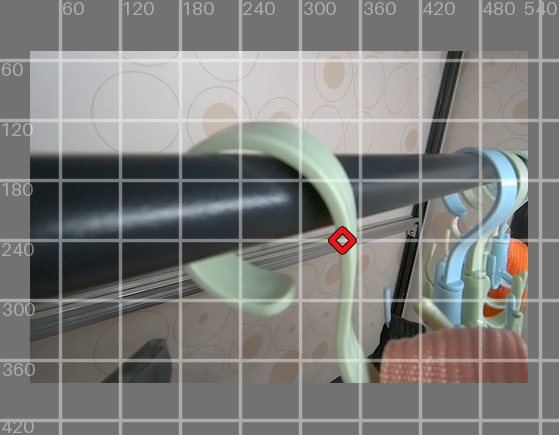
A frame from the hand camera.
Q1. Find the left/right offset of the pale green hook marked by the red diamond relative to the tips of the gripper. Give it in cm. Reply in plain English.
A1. Should be 0.5 cm to the right.

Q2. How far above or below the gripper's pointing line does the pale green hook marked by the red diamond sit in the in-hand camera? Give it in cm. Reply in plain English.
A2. 4.1 cm up in the wrist view.

